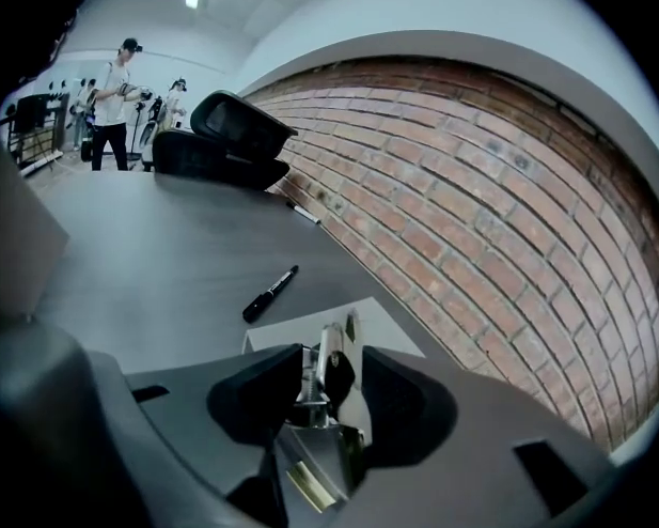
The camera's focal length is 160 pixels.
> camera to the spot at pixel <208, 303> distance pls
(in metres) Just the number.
0.168
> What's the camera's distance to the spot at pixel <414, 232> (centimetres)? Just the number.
34.8
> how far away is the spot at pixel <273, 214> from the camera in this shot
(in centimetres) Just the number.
45.2
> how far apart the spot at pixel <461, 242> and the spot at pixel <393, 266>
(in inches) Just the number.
6.5
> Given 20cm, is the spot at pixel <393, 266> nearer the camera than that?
No.
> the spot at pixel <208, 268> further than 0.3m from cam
No.
